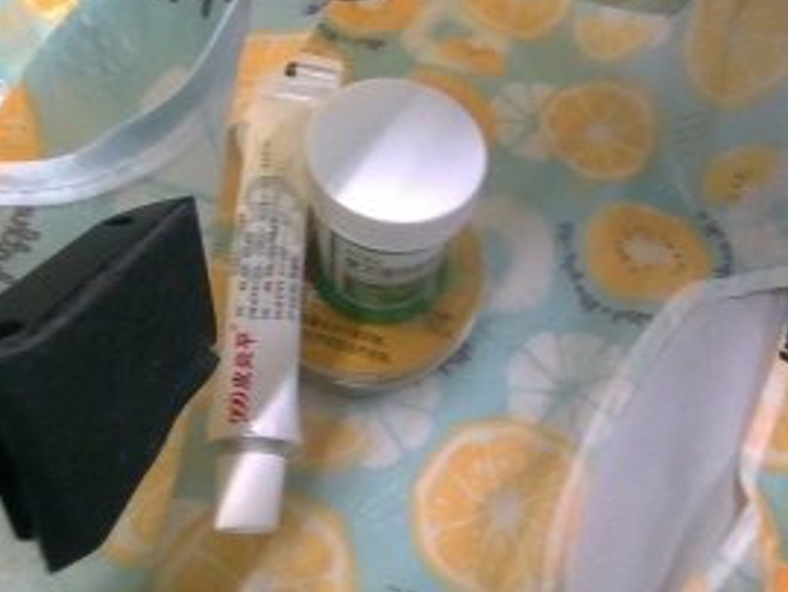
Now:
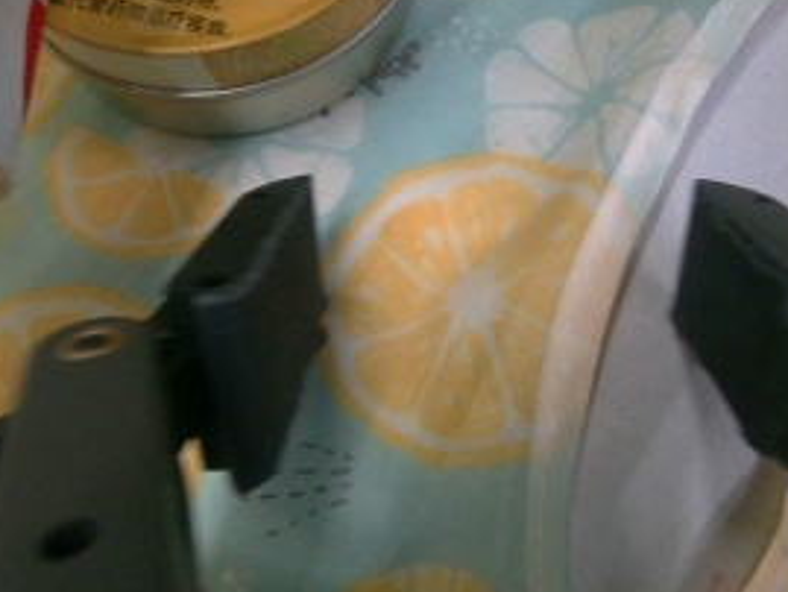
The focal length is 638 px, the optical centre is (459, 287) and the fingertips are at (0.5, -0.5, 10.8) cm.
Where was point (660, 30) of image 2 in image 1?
[605, 354]
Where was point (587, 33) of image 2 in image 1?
[564, 345]
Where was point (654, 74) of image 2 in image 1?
[602, 385]
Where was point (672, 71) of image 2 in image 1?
[611, 385]
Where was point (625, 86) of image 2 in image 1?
[586, 387]
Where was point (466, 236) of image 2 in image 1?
[497, 468]
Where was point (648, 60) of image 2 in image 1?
[599, 374]
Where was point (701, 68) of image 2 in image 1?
[626, 385]
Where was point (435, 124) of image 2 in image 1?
[479, 396]
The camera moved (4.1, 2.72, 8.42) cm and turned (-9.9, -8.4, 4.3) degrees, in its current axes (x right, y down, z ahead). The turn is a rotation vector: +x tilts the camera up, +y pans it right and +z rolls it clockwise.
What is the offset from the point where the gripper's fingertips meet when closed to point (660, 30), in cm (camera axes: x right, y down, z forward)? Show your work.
In image 1: (605, 354)
Lens distortion: small
Without the rotation = (605, 354) rotated by (9.9, 8.4, -4.3) degrees = (708, 229)
Disparity in y = 229 - 30 = 199 px
Pixels from centre = 229 - 287 = -58 px
Depth = (focal length · move down - pixels from centre · move ahead) / disparity = (638 · 2.72 - (-58) · 8.42) / 199 = (1735.36 - (-488.36)) / 199 = 2223.72 / 199 = 11.2 cm
Right of the camera = (x - centre x) · depth / focal length = (660 - 459) · 11.2 / 638 = 3.5 cm
Down from the camera = (y - centre y) · depth / focal length = (30 - 287) · 11.2 / 638 = -4.5 cm
Offset = (right, down, depth) - fingertips = (3.5, -4.5, 11.2) - (0.5, -0.5, 10.8) = (3.0, -4.0, 0.4) cm
Between the fingers? no
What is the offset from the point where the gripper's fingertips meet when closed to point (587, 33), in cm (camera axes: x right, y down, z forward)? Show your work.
In image 1: (564, 345)
Lens distortion: small
Without the rotation = (564, 345) rotated by (9.9, 8.4, -4.3) degrees = (663, 223)
Disparity in y = 223 - 33 = 190 px
Pixels from centre = 223 - 287 = -64 px
Depth = (focal length · move down - pixels from centre · move ahead) / disparity = (638 · 2.72 - (-64) · 8.42) / 190 = (1735.36 - (-538.88)) / 190 = 2274.24 / 190 = 12.0 cm
Right of the camera = (x - centre x) · depth / focal length = (587 - 459) · 12.0 / 638 = 2.4 cm
Down from the camera = (y - centre y) · depth / focal length = (33 - 287) · 12.0 / 638 = -4.8 cm
Offset = (right, down, depth) - fingertips = (2.4, -4.8, 12.0) - (0.5, -0.5, 10.8) = (1.9, -4.3, 1.2) cm
Between the fingers? no
